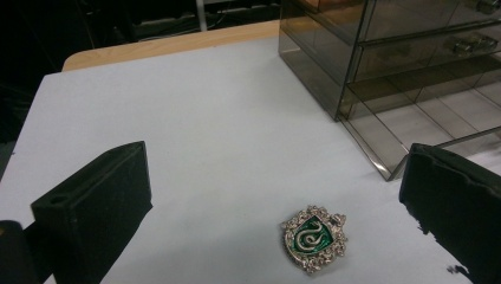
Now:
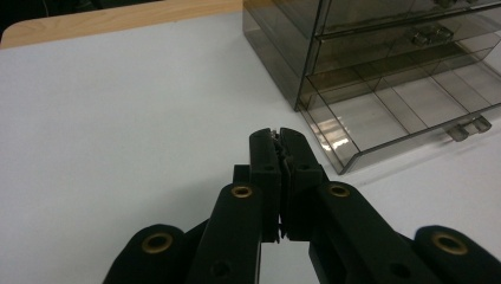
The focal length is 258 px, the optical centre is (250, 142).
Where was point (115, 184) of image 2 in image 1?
[161, 185]
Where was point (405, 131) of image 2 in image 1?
[453, 141]
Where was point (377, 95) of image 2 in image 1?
[419, 106]
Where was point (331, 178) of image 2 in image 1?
[380, 184]
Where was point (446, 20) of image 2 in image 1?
[488, 29]
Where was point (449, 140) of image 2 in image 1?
out of view
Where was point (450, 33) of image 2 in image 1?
[494, 41]
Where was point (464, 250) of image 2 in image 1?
on the gripper
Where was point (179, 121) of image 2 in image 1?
[221, 130]
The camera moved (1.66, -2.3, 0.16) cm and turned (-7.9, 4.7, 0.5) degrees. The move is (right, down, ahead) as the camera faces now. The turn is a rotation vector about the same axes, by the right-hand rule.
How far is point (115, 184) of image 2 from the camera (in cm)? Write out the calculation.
Same point in image 1: (161, 185)
Lens distortion: small
With the camera's turn undone = (161, 185) rotated by (7.9, -4.7, -0.5) degrees = (138, 151)
Parallax in y = 151 - 184 = -33 px
Pixels from centre = 151 - 142 = 9 px
Depth = (focal length · move down - pixels from centre · move ahead) / parallax = (258 · (-2.3) - 9 · 0.16) / (-33) = (-593.4 - 1.44) / (-33) = -594.84 / (-33) = 18.0 cm
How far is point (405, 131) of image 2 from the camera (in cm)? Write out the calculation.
Same point in image 1: (453, 141)
Lens distortion: small
With the camera's turn undone = (453, 141) rotated by (7.9, -4.7, -0.5) degrees = (422, 105)
Parallax in y = 105 - 131 = -26 px
Pixels from centre = 105 - 142 = -37 px
Depth = (focal length · move down - pixels from centre · move ahead) / parallax = (258 · (-2.3) - (-37) · 0.16) / (-26) = (-593.4 - (-5.92)) / (-26) = -587.48 / (-26) = 22.6 cm
